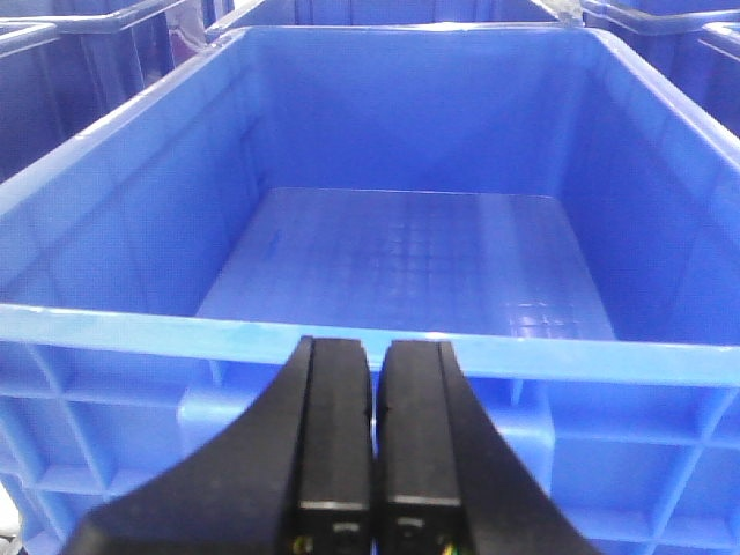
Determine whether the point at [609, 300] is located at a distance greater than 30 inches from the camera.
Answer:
no
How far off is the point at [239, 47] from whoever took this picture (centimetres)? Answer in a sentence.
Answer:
The distance from the camera to the point at [239, 47] is 48.0 centimetres.
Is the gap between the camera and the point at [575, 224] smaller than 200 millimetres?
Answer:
no
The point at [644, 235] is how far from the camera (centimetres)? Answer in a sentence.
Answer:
The point at [644, 235] appears at a camera distance of 34.7 centimetres.
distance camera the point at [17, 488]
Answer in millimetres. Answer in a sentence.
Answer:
Along the camera's viewing axis, the point at [17, 488] is 229 millimetres out.
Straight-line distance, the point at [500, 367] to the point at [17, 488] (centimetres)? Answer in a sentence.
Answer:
The Euclidean distance from the point at [500, 367] to the point at [17, 488] measures 19.9 centimetres.
